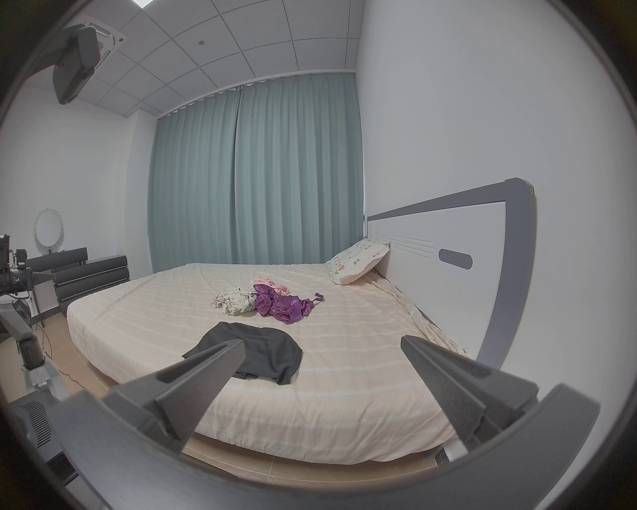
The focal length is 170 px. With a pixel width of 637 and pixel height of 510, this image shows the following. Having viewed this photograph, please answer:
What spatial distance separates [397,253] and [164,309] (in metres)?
1.248

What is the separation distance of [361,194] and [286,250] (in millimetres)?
1102

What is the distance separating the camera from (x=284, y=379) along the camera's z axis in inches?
13.87

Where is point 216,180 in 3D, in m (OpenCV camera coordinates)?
(-1.334, -0.981, 1.944)

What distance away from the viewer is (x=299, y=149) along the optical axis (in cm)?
185.0

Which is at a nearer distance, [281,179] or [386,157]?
[386,157]

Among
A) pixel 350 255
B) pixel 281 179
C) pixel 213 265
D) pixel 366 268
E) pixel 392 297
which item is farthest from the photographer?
pixel 281 179

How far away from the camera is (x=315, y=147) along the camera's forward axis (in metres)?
1.836

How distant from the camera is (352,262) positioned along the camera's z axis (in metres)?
1.084

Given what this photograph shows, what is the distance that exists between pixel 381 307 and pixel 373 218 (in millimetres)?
895

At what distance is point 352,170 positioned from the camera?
1.866m

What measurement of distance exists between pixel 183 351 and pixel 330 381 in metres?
0.459

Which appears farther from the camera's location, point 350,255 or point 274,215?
point 274,215

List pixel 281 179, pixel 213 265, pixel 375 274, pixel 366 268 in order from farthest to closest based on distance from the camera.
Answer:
pixel 281 179 → pixel 213 265 → pixel 375 274 → pixel 366 268

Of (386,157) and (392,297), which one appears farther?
(386,157)

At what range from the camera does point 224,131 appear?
183.5 cm

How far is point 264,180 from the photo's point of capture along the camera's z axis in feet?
6.310

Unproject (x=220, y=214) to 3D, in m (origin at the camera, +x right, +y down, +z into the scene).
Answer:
(-1.258, -0.526, 2.010)

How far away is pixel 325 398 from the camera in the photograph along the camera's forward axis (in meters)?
0.310

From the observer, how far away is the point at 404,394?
0.950ft

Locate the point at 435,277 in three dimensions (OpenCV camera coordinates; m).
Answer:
(0.404, 0.075, 0.518)

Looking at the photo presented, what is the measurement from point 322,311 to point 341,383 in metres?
0.385

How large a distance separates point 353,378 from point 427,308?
389 mm
